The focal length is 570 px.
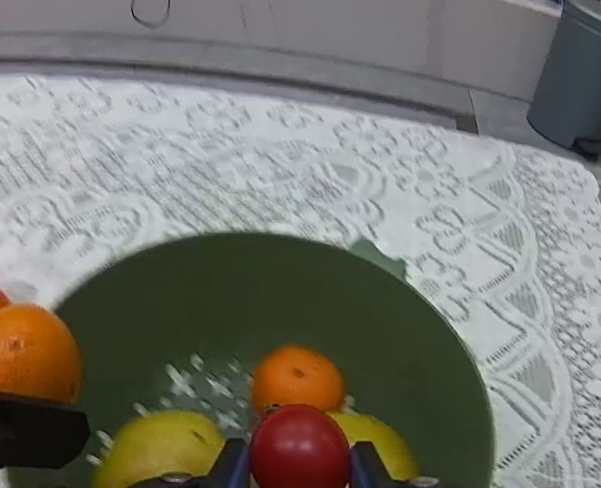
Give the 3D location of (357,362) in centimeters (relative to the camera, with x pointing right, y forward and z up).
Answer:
(2.9, 29.1, -6.0)

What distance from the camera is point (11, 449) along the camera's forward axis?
0.11 m

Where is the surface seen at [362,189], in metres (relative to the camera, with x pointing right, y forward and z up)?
(0.051, 0.474, 0.045)

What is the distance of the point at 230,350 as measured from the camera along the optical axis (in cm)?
31.6

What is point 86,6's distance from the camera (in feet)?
5.51

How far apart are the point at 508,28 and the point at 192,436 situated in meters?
1.65

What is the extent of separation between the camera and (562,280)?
0.42m

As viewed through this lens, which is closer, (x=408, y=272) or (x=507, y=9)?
(x=408, y=272)

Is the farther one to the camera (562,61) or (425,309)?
(562,61)

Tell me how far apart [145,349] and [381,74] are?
154.2cm

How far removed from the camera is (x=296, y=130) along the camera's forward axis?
535 millimetres

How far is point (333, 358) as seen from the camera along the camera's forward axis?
0.30m

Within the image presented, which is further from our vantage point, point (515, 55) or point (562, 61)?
point (515, 55)

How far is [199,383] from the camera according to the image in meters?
0.31

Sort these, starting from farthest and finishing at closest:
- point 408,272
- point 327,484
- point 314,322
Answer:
point 408,272 > point 314,322 > point 327,484

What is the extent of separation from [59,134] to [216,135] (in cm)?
14.8

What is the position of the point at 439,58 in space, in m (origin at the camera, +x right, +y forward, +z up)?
(0.413, 1.651, 0.568)

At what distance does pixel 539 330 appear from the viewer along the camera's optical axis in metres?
0.37

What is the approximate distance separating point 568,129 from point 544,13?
35.9cm

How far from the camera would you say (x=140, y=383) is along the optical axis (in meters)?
0.29

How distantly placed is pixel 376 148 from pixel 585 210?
20.7 centimetres

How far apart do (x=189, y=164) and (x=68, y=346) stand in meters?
0.35

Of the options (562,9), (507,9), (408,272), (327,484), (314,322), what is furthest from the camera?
(507,9)
